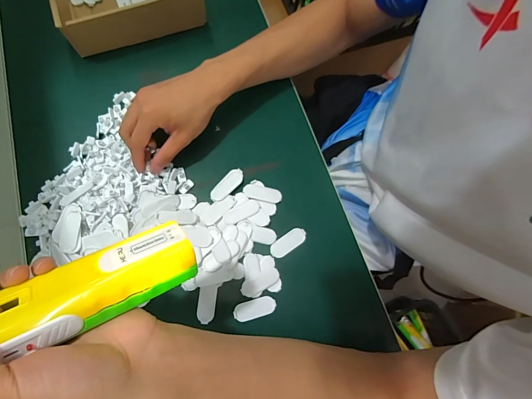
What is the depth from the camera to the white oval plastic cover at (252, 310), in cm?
35.8
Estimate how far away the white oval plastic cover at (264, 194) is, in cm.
39.6
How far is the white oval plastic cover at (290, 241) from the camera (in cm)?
38.0
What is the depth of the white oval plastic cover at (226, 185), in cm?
39.7
